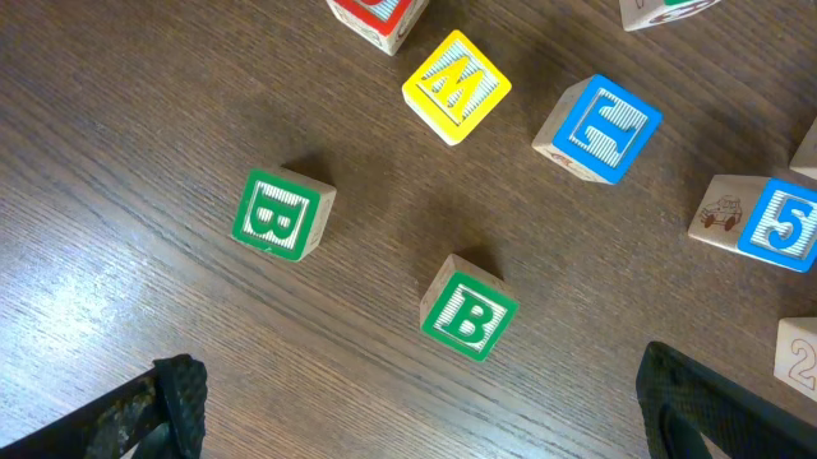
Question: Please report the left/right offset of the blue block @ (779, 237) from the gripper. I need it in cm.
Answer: For the fingers to line up with the blue block @ (779, 237), the hand should shift 14.2 cm to the right.

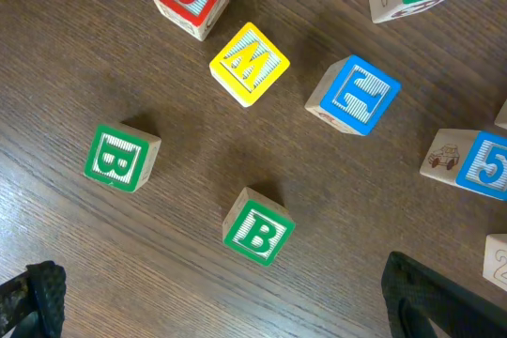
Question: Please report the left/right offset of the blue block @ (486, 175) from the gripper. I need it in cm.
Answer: For the fingers to line up with the blue block @ (486, 175), the hand should shift 14.2 cm to the right.

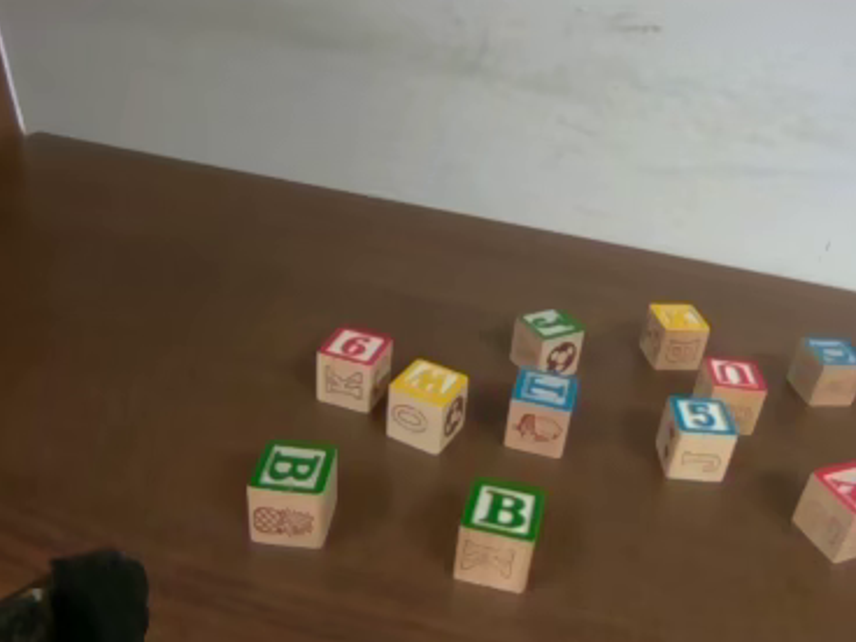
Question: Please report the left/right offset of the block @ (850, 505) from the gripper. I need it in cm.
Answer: For the fingers to line up with the block @ (850, 505), the hand should shift 14.7 cm to the right.

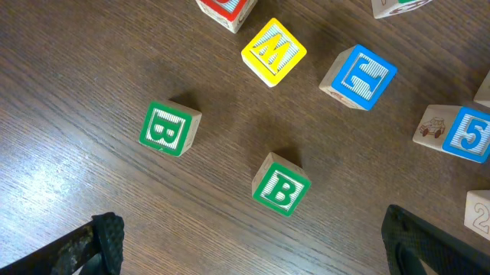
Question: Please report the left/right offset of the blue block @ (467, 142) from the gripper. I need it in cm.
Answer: For the fingers to line up with the blue block @ (467, 142), the hand should shift 14.2 cm to the right.

